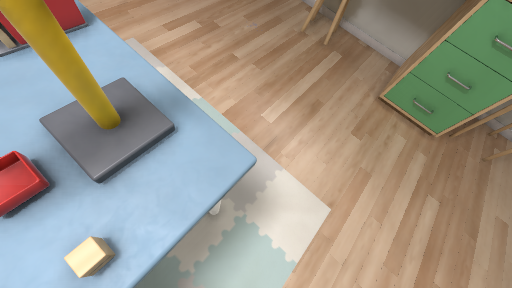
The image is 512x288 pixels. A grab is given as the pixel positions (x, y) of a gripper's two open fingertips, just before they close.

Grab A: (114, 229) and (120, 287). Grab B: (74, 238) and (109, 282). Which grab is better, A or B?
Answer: B

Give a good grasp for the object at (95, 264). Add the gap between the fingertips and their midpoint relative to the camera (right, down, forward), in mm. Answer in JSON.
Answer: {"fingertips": [[75, 239], [112, 276]], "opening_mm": 79, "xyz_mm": [-233, 163, 303]}

